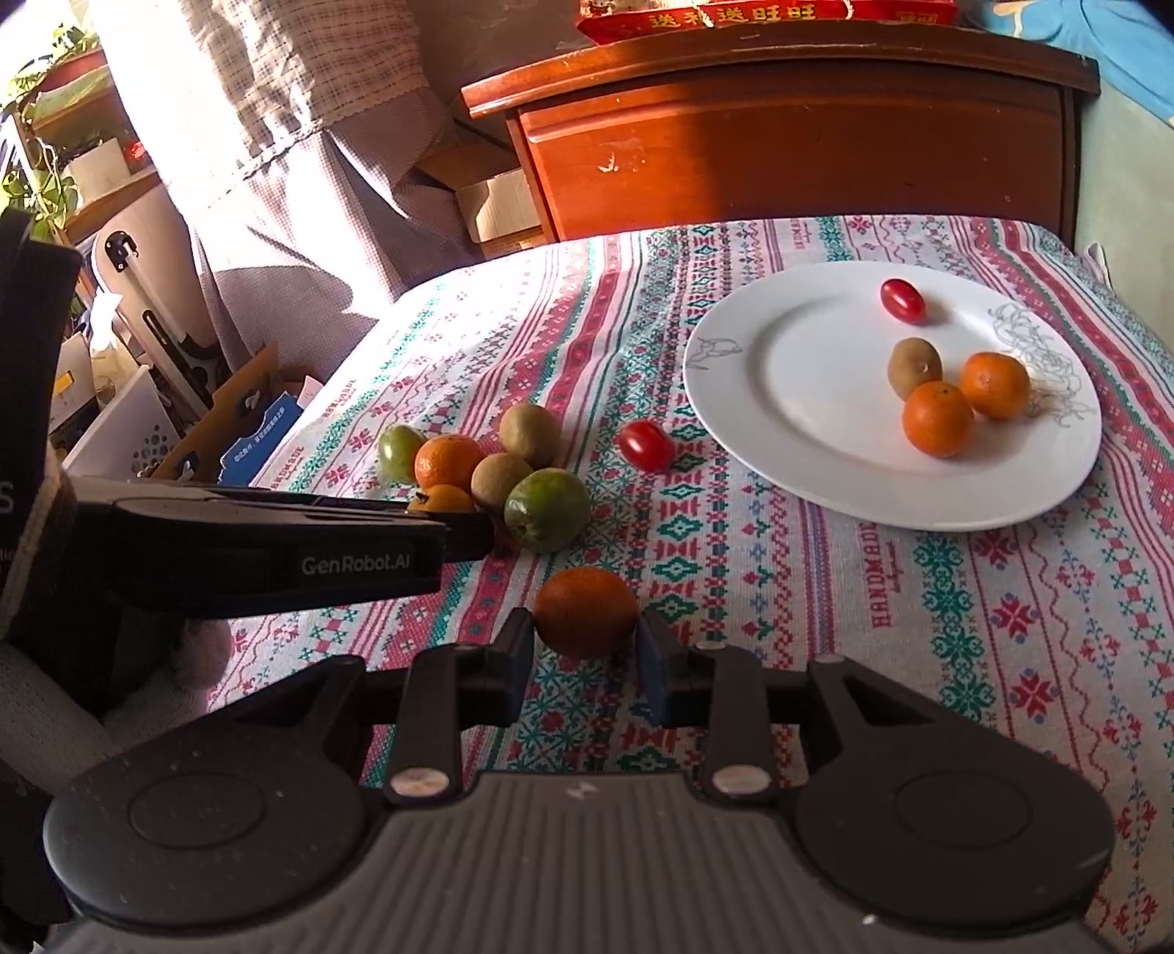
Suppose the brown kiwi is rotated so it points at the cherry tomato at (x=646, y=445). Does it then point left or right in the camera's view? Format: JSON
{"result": "left"}
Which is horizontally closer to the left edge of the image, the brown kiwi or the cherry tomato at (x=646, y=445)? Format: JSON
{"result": "the cherry tomato"}
